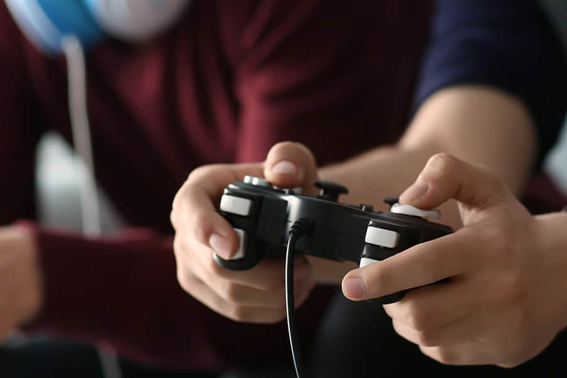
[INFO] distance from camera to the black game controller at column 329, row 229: 39 inches
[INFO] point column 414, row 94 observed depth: 59 inches
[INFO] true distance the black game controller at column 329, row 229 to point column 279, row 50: 20 inches
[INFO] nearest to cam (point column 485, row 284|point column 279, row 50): point column 485, row 284
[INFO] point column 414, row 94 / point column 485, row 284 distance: 19 inches
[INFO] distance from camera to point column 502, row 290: 41 inches
